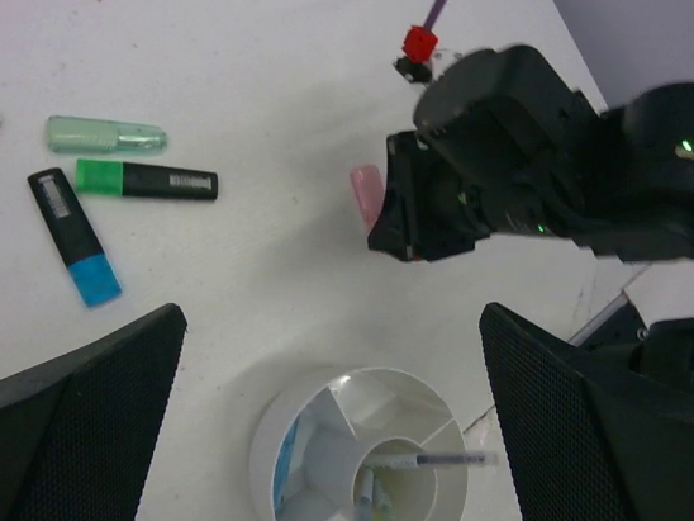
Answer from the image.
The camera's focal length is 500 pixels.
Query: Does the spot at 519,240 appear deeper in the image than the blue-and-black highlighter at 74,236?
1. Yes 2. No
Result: 1
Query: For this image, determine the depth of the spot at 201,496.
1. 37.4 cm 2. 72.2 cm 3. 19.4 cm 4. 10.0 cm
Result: 1
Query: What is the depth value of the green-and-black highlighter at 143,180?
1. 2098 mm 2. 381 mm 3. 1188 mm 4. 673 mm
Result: 2
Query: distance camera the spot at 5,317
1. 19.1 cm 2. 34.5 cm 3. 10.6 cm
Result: 2
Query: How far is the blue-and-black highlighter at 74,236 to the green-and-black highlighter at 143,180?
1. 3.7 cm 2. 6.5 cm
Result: 2
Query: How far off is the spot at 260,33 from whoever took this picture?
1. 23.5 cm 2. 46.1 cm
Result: 2
